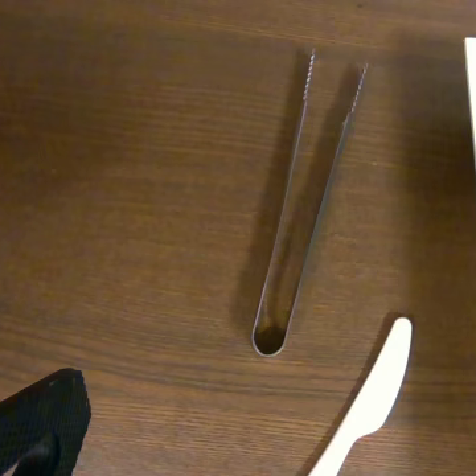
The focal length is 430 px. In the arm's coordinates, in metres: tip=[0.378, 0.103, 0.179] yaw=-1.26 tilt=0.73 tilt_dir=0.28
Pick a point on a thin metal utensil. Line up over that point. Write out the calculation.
Thin metal utensil: at (267, 336)
Going straight down, the gripper lands at: (283, 370)
Offset right in the image ≈ -0.011 m
Offset up in the image ≈ 0.021 m
Image right, in the arm's axes = (cos(yaw), sin(yaw)) = (cos(-1.26), sin(-1.26)) = (0.306, -0.952)
Image up, in the arm's axes = (-sin(yaw), cos(yaw)) = (0.952, 0.306)
Move = offset right · image right + offset up · image up = -0.011 · (0.306, -0.952) + 0.021 · (0.952, 0.306) = (0.017, 0.017) m
Goal = tip + move = (0.378, 0.103) + (0.017, 0.017) = (0.395, 0.120) m
Distance to move = √(0.017² + 0.017²) = 0.024 m
Lined up before moving (within 0.02 m)? 0.024 ≥ 0.02, so no
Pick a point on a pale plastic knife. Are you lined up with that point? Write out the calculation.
Pale plastic knife: at (364, 421)
Going straight down, the gripper lands at: (283, 370)
Offset right in the image ≈ 0.051 m
Offset up in the image ≈ -0.031 m
Image right, in the arm's axes = (cos(yaw), sin(yaw)) = (cos(-1.26), sin(-1.26)) = (0.306, -0.952)
Image up, in the arm's axes = (-sin(yaw), cos(yaw)) = (0.952, 0.306)
Move = offset right · image right + offset up · image up = 0.051 · (0.306, -0.952) + (-0.031) · (0.952, 0.306) = (-0.014, -0.058) m
Goal = tip + move = (0.378, 0.103) + (-0.014, -0.058) = (0.364, 0.045) m
Distance to move = √((-0.014)² + (-0.058)²) = 0.060 m
Lined up (within 0.02 m)? 0.060 ≥ 0.02, so no
